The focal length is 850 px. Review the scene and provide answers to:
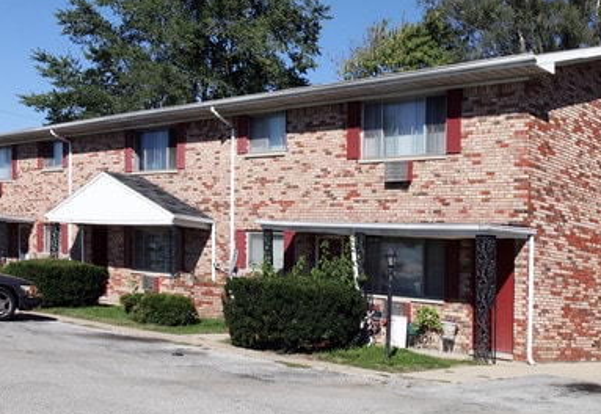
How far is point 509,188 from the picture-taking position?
15296 mm

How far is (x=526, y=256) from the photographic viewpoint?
49.8 feet

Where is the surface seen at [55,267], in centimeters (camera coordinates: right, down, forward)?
(-608, 150, 2157)

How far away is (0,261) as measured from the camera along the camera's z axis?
95.2ft

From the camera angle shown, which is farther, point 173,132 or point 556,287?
point 173,132

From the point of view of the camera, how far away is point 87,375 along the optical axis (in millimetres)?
10969

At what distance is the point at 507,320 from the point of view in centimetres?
1537

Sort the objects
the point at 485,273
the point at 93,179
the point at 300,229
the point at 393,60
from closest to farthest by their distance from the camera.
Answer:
the point at 485,273, the point at 300,229, the point at 93,179, the point at 393,60

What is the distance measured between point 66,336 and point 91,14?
3476 cm

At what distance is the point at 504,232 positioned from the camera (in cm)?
1477

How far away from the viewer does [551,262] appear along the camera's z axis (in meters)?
15.8

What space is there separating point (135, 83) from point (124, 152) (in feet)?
68.3

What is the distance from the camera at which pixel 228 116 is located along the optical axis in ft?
68.4

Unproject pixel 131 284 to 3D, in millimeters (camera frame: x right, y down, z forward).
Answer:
(-4614, 2117, 23564)

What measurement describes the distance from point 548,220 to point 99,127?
14.0 metres

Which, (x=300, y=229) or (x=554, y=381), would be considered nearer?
(x=554, y=381)

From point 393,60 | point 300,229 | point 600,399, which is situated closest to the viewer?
point 600,399

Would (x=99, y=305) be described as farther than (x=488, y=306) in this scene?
Yes

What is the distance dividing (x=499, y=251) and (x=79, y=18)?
37.2 meters

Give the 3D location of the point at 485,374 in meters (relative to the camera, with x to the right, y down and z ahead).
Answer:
(2.96, 2.67, 13.49)

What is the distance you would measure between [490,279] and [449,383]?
10.0 feet

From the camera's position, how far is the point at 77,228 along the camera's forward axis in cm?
2535

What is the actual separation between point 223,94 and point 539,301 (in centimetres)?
3073
